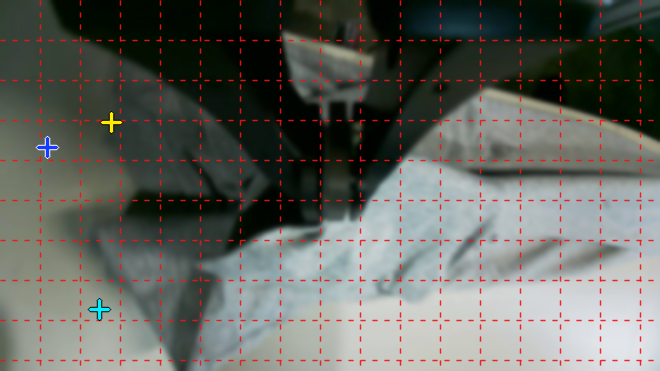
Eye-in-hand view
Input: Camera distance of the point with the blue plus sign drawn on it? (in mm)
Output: Maybe 157mm.
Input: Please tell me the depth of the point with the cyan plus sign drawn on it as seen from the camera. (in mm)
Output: 167mm or so.
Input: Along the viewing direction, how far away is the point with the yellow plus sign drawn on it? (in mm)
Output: About 163mm from the camera.
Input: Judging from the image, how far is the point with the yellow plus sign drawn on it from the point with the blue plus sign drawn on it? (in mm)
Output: Just about 36mm.
